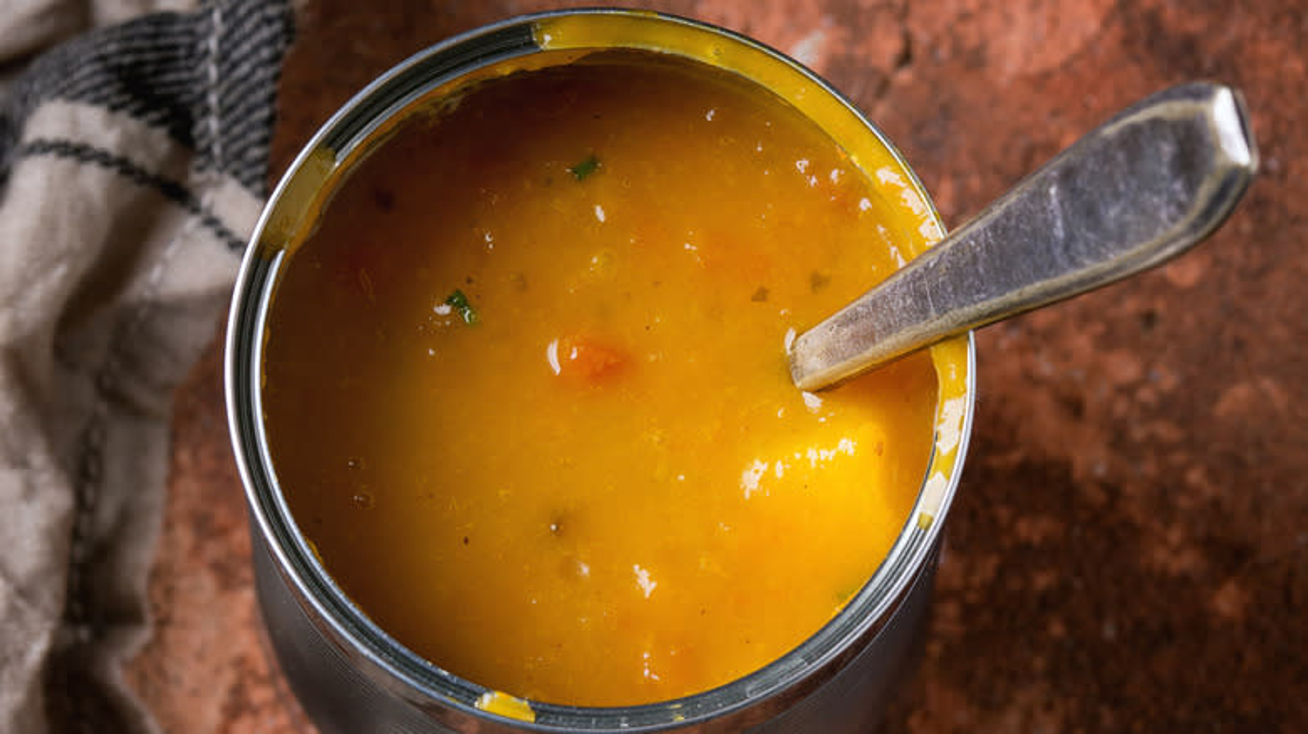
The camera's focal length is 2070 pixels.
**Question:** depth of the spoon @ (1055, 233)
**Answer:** 0.279 metres

